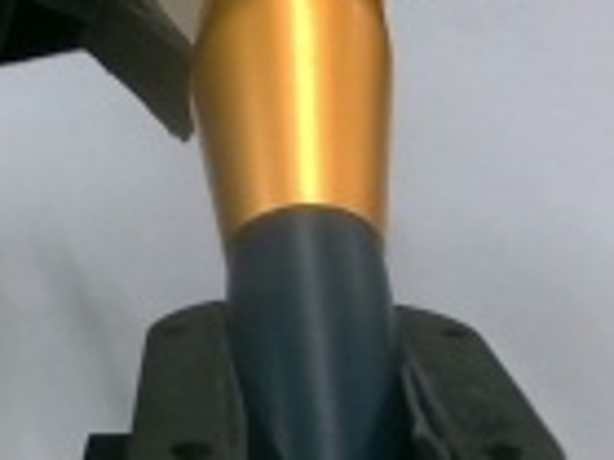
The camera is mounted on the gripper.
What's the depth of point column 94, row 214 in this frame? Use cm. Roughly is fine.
38 cm.
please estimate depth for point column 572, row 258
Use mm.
332 mm.
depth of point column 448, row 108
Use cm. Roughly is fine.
43 cm.
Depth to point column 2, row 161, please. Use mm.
418 mm.
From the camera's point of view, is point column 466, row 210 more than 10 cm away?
Yes.
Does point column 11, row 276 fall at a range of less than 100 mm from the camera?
No.
